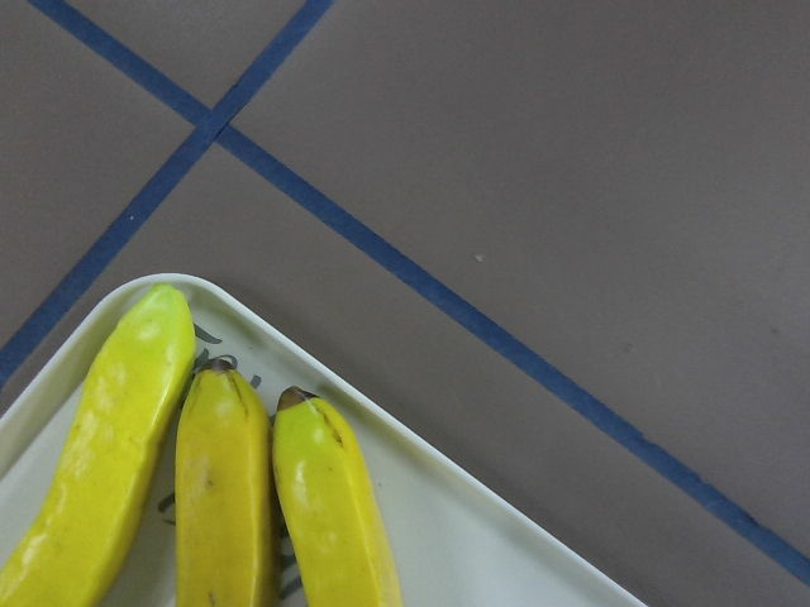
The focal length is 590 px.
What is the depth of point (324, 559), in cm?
20.6
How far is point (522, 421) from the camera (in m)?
0.25
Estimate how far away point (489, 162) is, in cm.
26.5
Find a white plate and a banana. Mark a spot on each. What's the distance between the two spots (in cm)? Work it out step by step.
White plate: pixel (468, 550), depth: about 24.1 cm
Banana: pixel (66, 562), depth: about 19.7 cm
Gap across the image: about 14.1 cm
Depth gap = 24.1 - 19.7 = 4.4 cm
Straight-line distance = sqrt(gap across the image^2 + depth gap^2) = sqrt(14.1^2 + 4.4^2) = 14.8 cm
